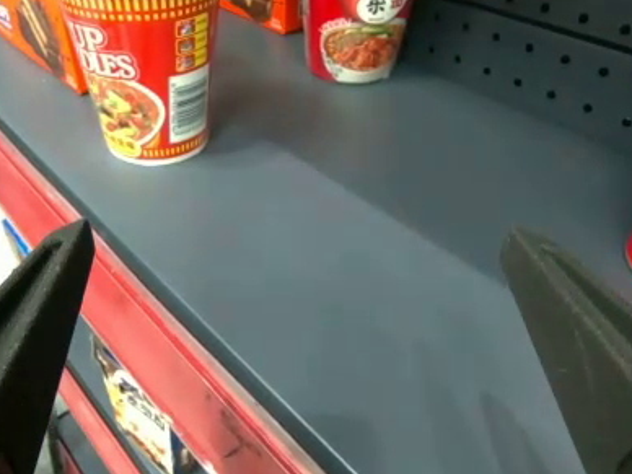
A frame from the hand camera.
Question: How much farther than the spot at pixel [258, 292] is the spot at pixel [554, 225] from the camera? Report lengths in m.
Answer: 0.061 meters

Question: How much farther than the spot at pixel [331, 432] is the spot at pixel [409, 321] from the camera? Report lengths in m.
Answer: 0.038 meters

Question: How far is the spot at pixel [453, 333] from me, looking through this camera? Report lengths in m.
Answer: 0.232 meters

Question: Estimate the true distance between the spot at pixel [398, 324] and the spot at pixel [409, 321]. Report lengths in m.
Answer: 0.006 meters

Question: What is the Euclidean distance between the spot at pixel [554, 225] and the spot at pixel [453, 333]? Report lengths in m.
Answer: 0.108 meters

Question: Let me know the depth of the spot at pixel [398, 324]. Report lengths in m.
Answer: 0.233 meters

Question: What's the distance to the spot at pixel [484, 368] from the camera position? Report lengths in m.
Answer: 0.221 meters

